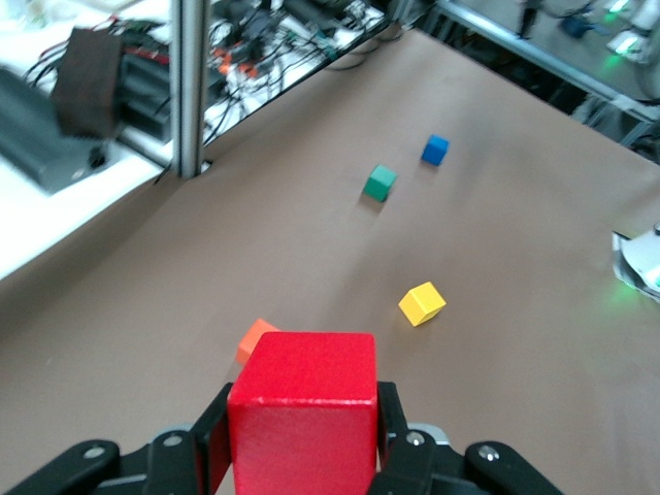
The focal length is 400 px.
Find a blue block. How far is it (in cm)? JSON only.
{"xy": [436, 149], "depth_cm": 97.9}
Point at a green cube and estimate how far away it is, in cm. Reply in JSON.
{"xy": [382, 179], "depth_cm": 82.4}
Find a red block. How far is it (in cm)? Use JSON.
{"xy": [303, 404], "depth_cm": 12.7}
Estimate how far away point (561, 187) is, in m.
1.139
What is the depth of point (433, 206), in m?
0.903
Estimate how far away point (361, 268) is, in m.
0.730
